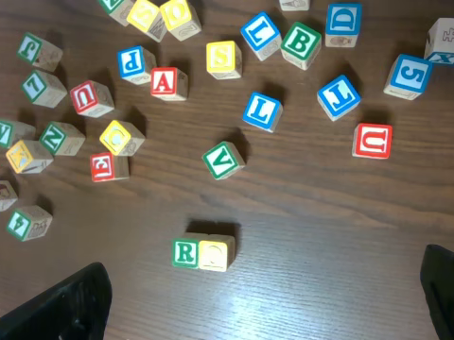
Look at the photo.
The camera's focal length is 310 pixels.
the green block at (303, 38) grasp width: 3.0 cm.
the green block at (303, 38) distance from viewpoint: 29.3 cm.
